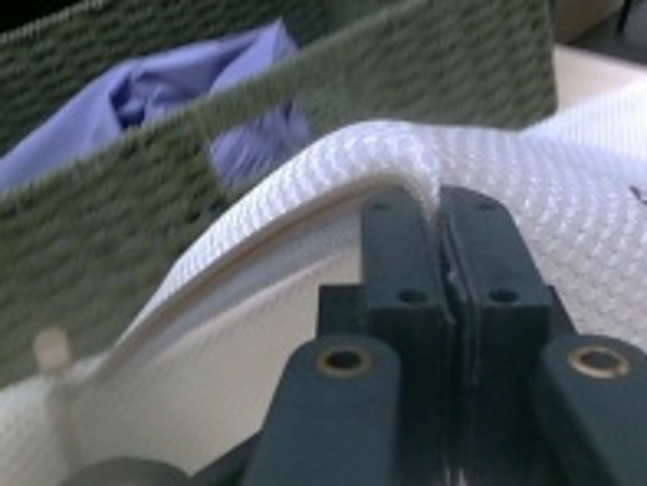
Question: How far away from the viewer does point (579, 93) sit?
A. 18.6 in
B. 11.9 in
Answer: A. 18.6 in

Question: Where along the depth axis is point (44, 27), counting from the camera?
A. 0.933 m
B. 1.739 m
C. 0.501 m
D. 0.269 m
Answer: C. 0.501 m

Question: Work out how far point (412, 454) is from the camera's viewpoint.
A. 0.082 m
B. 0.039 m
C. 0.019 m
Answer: A. 0.082 m

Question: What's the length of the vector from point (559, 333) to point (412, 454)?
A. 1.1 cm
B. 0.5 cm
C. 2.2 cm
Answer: C. 2.2 cm

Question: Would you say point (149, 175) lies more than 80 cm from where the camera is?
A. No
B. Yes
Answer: A. No

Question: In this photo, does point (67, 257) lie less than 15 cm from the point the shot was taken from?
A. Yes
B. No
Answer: B. No

